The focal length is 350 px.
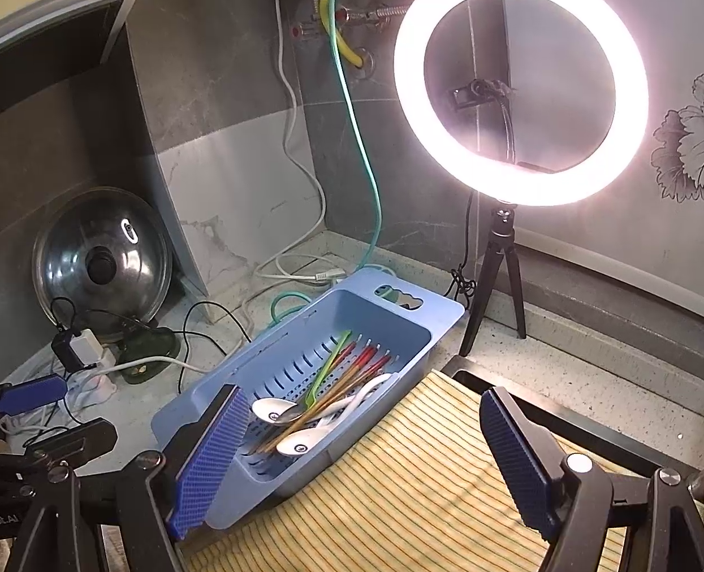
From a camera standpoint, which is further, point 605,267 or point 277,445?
point 605,267

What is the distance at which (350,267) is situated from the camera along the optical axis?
698 millimetres

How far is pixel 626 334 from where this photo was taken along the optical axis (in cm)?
36.2

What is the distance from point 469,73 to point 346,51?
186 millimetres

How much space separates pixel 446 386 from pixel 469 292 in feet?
0.624

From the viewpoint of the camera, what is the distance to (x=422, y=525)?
0.860 ft

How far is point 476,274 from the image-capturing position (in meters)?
0.523

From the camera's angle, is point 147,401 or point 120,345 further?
point 120,345

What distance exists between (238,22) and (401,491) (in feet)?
2.313

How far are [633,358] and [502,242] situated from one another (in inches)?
9.95

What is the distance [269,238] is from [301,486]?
0.469 meters

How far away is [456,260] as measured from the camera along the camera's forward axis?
54.0 centimetres

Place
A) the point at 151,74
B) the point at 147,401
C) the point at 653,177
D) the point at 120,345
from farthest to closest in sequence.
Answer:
the point at 120,345 → the point at 147,401 → the point at 151,74 → the point at 653,177

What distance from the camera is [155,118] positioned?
1.400ft

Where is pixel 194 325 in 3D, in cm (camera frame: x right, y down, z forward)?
(-29.8, 7.2, 61.2)

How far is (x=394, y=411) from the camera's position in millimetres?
372

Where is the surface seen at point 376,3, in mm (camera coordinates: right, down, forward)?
(31, -402, 376)

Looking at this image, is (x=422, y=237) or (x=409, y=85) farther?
(x=422, y=237)

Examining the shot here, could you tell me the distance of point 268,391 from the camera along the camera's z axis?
453mm

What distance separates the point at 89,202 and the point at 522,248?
2.542ft

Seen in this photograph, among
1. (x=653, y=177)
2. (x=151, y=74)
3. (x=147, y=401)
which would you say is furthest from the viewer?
(x=147, y=401)

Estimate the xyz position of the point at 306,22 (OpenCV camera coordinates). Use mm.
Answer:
(-70, -387, 405)

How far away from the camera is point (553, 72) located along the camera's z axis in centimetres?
32.3
